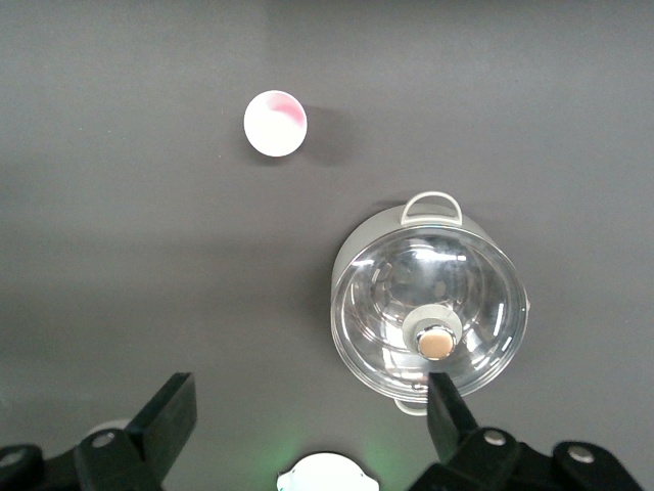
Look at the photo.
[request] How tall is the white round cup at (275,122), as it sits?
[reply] I'd say 6.7 centimeters.
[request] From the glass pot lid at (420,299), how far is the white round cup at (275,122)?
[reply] Around 32.9 centimeters, point to point.
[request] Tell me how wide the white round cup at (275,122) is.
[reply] My estimate is 7.7 centimeters.
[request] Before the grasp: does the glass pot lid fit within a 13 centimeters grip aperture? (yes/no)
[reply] No
